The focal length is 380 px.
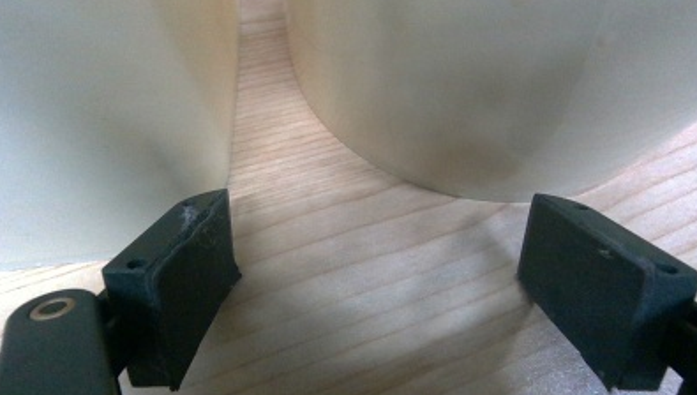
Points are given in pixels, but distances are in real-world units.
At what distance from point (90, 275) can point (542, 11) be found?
0.14 meters

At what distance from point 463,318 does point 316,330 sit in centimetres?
4.6

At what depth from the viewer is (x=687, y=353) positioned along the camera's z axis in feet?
0.21

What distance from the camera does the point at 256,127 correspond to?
0.489ft

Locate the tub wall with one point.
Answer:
(83, 104)

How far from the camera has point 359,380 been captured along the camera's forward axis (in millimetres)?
112

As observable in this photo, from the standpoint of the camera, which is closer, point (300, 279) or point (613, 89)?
point (613, 89)

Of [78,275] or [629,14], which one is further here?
[78,275]

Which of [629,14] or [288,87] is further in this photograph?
[288,87]

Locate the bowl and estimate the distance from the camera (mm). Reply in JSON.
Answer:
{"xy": [498, 78], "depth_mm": 90}

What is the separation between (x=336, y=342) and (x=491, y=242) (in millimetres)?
62

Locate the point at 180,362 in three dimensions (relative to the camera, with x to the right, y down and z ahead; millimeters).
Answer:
(-33, 32, 73)

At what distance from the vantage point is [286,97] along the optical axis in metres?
0.15

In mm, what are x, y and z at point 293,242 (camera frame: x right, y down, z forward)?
(-19, 15, 129)

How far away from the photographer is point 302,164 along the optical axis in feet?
0.47

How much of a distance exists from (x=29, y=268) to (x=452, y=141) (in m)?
0.14

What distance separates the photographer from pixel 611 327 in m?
0.07

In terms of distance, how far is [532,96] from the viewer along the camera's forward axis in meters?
0.09

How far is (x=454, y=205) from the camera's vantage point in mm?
137
